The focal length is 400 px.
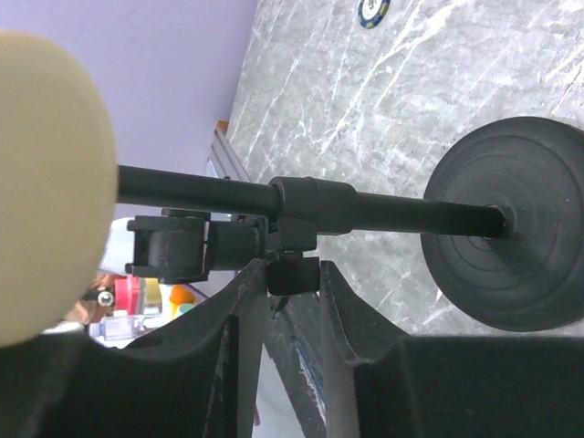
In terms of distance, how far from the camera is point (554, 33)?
0.199 metres

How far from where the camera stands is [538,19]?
20.7cm

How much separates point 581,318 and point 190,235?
35.5 centimetres

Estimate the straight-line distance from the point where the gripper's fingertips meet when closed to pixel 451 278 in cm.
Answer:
13.1

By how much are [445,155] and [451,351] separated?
0.233 meters

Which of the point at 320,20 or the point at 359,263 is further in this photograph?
the point at 320,20

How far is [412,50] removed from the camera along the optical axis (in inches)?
11.47

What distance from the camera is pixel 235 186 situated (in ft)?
0.445

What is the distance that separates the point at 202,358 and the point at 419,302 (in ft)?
0.785

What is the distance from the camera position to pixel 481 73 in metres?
0.238

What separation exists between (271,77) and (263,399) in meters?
0.410

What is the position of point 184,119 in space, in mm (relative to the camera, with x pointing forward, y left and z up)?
(690, 184, 171)

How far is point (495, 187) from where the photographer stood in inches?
8.31

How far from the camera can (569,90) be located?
0.627 feet

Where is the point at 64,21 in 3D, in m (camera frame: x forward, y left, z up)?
(0.552, 0.313, 0.272)

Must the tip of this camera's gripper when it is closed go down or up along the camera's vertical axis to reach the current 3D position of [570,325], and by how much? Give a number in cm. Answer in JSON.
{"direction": "down", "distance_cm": 3.4}

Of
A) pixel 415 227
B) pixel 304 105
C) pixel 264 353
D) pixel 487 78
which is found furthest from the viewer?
pixel 264 353

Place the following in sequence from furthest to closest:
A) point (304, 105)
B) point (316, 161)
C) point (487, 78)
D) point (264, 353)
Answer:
point (264, 353)
point (304, 105)
point (316, 161)
point (487, 78)

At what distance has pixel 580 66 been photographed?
0.613ft

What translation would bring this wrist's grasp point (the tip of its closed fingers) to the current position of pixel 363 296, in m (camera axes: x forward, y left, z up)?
(0.182, -0.060, -0.047)

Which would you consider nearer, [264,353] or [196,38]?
[264,353]

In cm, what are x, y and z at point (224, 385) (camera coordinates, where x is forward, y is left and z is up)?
(7.6, 1.3, -3.2)

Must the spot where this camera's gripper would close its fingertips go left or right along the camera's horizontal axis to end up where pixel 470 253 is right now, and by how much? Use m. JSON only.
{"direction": "right", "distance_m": 0.102}

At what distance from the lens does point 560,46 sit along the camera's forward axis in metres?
0.196

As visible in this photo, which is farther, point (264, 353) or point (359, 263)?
point (264, 353)

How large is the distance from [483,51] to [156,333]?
248 mm

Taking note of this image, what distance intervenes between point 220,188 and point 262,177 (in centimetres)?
40.6
